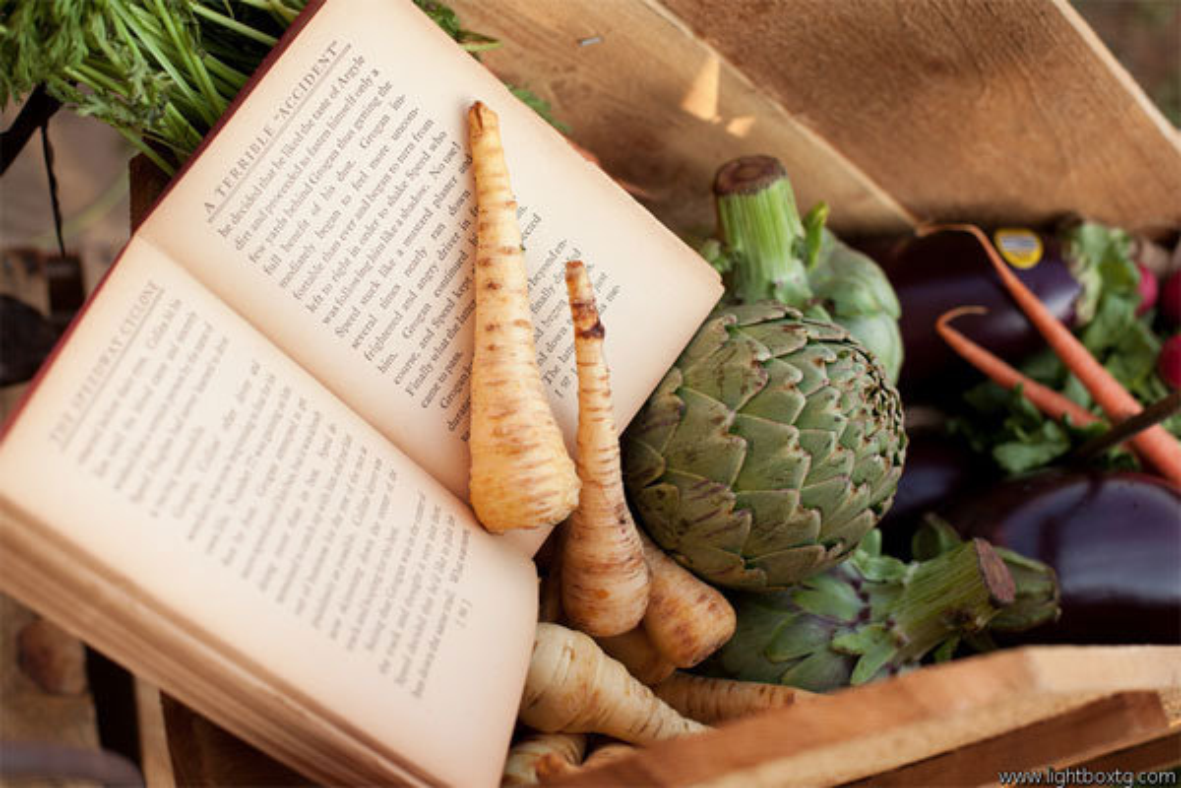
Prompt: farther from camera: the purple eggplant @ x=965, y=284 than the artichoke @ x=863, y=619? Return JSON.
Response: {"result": true}

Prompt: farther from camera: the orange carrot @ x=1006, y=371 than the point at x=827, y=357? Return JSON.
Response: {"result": true}

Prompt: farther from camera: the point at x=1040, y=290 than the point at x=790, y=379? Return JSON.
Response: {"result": true}

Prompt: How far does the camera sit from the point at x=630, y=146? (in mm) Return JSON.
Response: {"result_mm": 616}

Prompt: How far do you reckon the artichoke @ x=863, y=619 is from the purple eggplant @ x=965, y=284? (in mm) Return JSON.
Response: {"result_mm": 202}

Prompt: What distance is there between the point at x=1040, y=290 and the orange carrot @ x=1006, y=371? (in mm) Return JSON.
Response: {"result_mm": 46}

